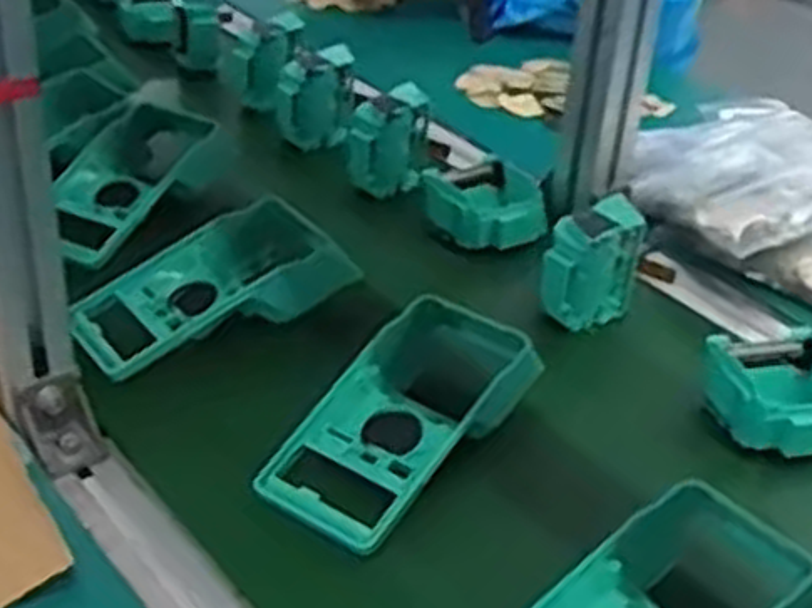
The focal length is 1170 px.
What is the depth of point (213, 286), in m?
0.743
